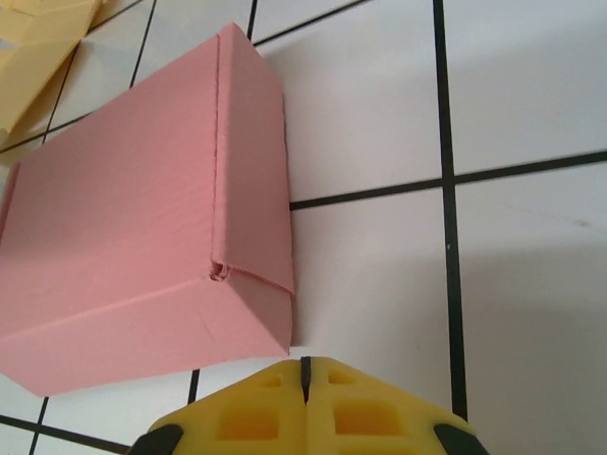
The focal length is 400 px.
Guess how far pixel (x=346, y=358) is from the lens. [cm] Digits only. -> 13.1
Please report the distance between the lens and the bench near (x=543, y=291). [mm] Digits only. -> 111
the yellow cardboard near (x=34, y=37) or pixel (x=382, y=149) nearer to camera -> pixel (x=382, y=149)
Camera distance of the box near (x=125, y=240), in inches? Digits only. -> 5.6
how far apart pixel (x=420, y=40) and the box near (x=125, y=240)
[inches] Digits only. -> 5.4
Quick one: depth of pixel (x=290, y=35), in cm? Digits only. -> 20.5
